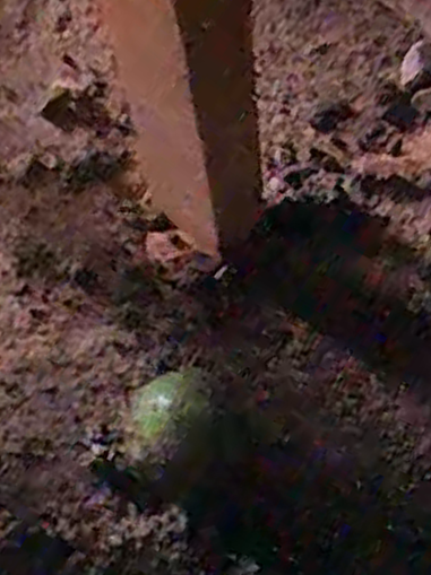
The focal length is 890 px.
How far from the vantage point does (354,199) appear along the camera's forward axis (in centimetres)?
51.2

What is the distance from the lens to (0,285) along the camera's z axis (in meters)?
0.511

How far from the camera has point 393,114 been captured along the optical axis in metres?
0.525

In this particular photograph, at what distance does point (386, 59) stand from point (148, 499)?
0.297 meters

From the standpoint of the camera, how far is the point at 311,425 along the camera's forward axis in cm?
46.7

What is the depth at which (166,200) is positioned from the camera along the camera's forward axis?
1.708ft

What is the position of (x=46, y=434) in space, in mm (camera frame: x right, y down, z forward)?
(-88, 77, 472)

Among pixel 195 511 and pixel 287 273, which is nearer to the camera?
pixel 195 511

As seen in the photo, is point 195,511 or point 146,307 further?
point 146,307

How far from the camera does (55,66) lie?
56.8cm

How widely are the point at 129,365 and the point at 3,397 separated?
6.9 cm

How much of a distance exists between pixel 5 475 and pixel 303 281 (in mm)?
190

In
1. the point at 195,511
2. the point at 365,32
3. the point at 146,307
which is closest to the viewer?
the point at 195,511

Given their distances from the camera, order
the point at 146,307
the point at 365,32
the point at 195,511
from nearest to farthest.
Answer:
the point at 195,511 → the point at 146,307 → the point at 365,32

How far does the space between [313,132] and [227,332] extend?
0.134m

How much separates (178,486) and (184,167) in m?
0.188

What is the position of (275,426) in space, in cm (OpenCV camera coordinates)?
(3.2, 7.3, 46.6)

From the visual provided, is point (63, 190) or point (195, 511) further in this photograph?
point (63, 190)

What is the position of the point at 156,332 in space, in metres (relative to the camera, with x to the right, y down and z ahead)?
(-0.032, 0.025, 0.493)

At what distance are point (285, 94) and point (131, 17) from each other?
11.1 centimetres

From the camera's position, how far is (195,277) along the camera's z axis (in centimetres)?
50.3

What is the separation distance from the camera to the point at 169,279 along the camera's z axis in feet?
1.657

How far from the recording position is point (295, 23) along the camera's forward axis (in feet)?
1.879
